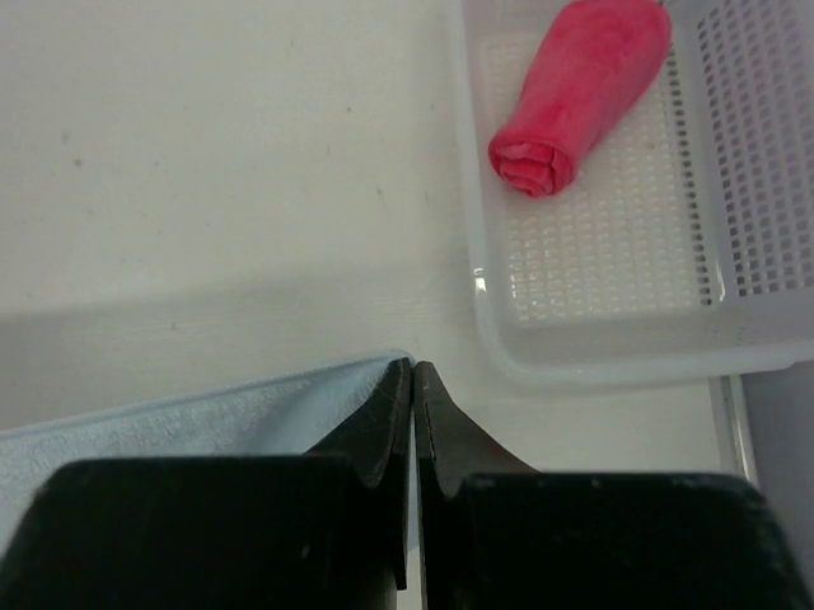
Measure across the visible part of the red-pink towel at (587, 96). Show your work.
Actual span ≈ 8.4 cm
Opposite edges: (532, 63), (621, 117)
Span in the image = √((621 − 532)² + (117 − 63)²) = 104 px
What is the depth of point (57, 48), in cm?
45.4
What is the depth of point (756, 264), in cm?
40.6
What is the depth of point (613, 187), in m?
0.441
